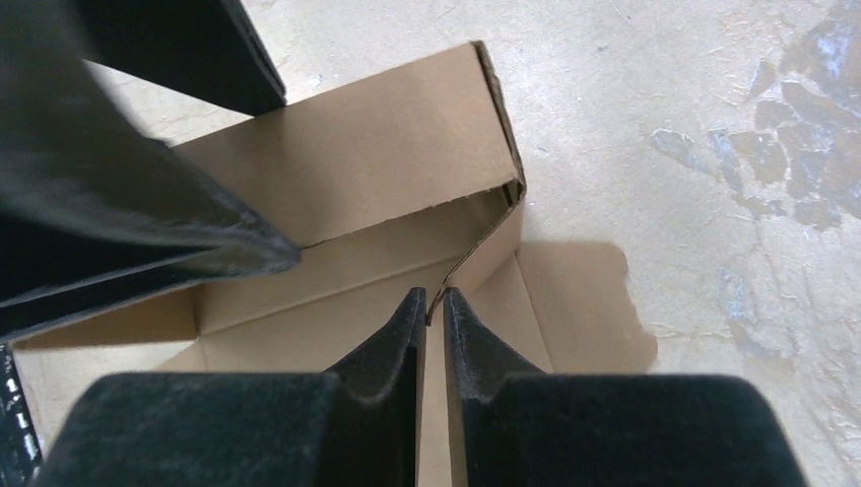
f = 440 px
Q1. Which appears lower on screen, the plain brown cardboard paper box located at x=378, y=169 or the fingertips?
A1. The fingertips

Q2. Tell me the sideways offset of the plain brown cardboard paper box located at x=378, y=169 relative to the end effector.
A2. Left 1.6 centimetres

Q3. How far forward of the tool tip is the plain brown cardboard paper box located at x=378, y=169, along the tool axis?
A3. ~2.0 centimetres

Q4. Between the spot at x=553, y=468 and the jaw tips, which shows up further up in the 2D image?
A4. The jaw tips

